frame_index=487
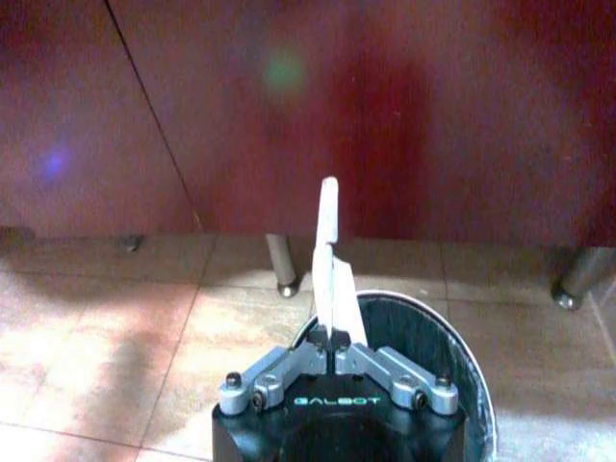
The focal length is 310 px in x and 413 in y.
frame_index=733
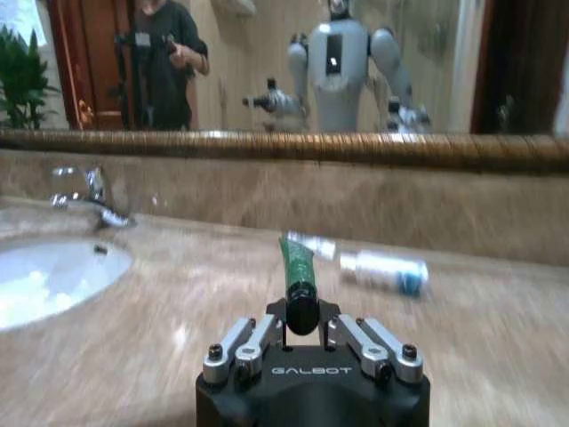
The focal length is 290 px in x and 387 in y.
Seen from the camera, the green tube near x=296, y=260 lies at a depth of 23.7 centimetres.
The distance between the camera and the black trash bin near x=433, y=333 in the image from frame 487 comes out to 42.0 centimetres.
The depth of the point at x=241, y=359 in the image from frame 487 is 71.8 centimetres.
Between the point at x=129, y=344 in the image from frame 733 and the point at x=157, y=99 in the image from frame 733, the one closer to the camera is the point at x=129, y=344 in the image from frame 733.
